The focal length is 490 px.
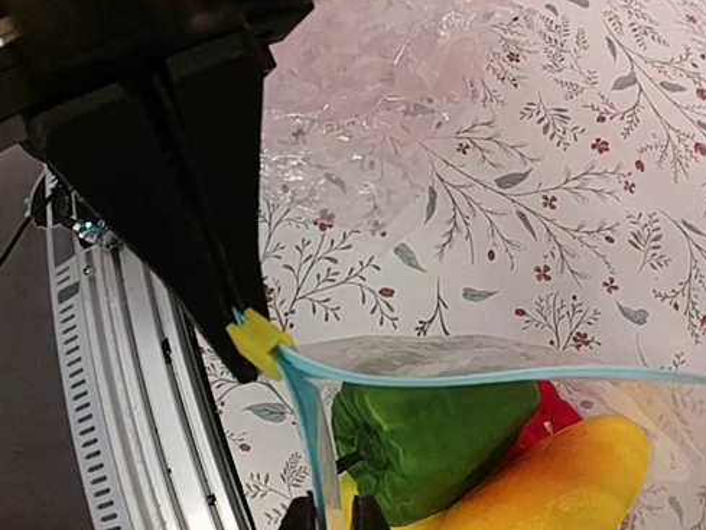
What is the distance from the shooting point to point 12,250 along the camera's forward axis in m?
0.456

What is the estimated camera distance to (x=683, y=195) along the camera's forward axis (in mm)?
353

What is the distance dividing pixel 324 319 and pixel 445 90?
9.45 inches

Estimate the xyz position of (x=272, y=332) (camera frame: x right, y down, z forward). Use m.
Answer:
(-0.017, 0.015, 0.104)

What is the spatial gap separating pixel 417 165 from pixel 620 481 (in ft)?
0.970

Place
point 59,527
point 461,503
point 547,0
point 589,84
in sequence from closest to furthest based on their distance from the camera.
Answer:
point 461,503 < point 59,527 < point 589,84 < point 547,0

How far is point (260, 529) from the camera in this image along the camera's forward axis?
1.016 ft

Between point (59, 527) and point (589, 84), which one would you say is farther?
point (589, 84)

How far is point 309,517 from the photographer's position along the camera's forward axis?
82 mm

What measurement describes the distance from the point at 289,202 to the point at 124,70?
33.8 cm

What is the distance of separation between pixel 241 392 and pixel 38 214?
1.079ft

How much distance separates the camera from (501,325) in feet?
1.122

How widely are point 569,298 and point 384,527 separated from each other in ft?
1.001

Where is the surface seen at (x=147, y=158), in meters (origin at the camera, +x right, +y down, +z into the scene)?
(-0.037, -0.020, 0.083)

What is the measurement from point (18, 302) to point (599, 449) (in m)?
0.517

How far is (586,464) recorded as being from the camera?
181 mm

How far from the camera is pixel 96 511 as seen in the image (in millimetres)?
330

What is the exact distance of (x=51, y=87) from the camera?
0.071m

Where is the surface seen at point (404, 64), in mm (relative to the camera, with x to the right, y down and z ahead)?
(53, -196, 455)

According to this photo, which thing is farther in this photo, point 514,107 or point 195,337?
point 514,107

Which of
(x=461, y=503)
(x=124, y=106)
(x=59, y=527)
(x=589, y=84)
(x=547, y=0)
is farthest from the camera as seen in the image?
(x=547, y=0)

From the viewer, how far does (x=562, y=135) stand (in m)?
0.396

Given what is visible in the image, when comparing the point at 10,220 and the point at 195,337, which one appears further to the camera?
the point at 10,220
